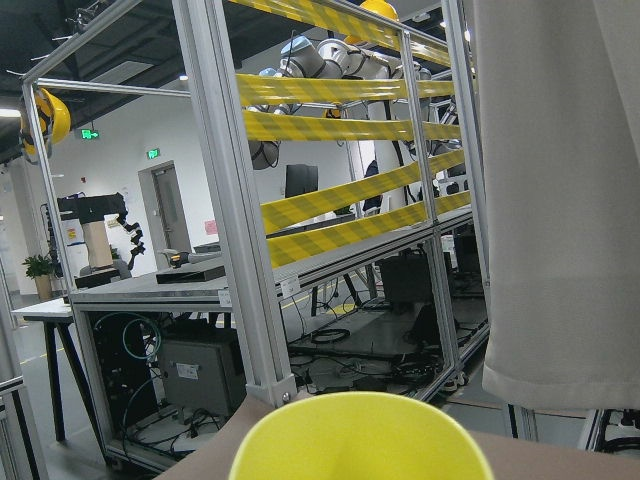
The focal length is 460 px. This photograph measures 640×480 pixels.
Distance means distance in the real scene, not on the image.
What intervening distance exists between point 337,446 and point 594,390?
790 millimetres

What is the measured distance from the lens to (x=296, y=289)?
1372 millimetres

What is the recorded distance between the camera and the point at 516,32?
0.783 meters

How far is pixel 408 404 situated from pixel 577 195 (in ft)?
2.425

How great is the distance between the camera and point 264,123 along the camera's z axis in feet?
4.504

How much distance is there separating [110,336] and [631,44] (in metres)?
2.132

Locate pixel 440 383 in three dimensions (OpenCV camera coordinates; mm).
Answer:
(546, 642, 2105)

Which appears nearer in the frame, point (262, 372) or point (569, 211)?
point (262, 372)

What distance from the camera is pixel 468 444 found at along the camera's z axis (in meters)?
0.165

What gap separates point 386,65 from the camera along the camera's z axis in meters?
2.129

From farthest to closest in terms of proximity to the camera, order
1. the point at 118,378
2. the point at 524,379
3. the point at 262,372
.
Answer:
the point at 118,378, the point at 524,379, the point at 262,372

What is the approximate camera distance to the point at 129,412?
215.6 cm

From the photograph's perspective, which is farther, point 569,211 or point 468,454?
point 569,211

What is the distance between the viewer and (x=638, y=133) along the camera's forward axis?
641 millimetres

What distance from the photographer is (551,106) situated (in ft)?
2.577

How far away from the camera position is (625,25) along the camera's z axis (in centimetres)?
63.5

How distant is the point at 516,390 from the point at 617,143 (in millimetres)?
457

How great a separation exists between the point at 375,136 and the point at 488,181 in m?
1.084

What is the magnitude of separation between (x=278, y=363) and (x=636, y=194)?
0.648 metres

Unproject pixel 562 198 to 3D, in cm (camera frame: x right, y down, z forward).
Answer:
(41.8, -7.5, 79.9)

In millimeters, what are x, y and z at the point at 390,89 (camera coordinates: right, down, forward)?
(302, -653, 1990)

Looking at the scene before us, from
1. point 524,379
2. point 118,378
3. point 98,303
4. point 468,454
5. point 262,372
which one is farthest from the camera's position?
point 118,378
